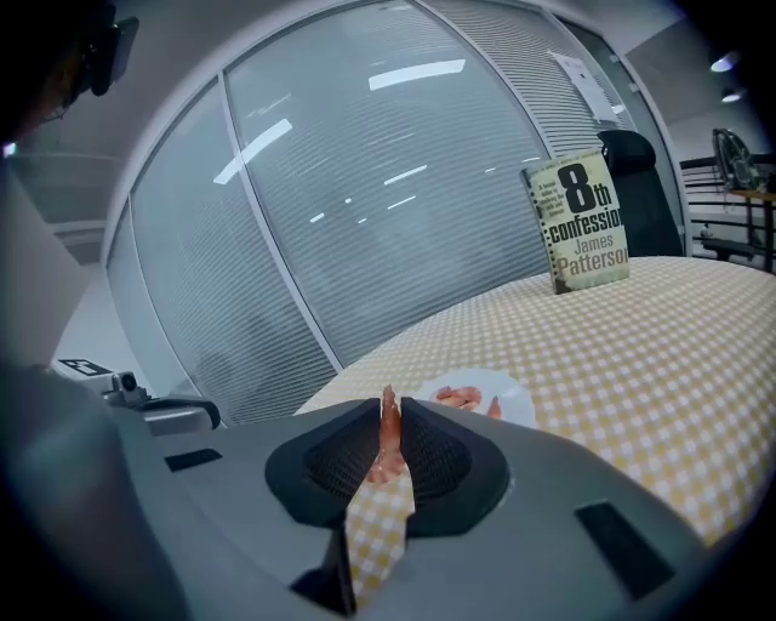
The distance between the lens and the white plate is 155 mm.
